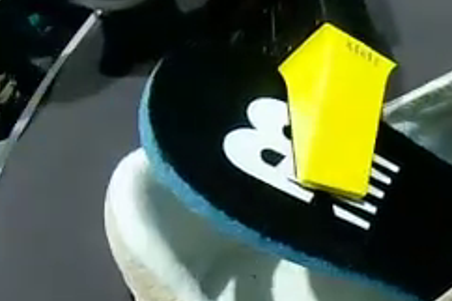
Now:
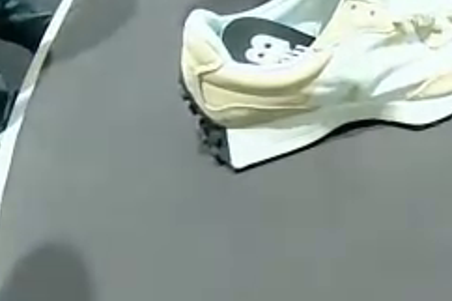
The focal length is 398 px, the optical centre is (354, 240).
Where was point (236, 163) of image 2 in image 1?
out of view
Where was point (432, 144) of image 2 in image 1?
out of view
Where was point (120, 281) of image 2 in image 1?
out of view
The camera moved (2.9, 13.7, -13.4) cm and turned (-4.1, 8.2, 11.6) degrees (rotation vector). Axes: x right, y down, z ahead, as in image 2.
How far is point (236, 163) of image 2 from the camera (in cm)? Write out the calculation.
Same point in image 1: out of view, so can't triangulate
Estimated depth ≈ 29.7 cm
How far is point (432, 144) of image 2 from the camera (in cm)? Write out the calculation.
Same point in image 1: out of view, so can't triangulate
Estimated depth ≈ 31.5 cm
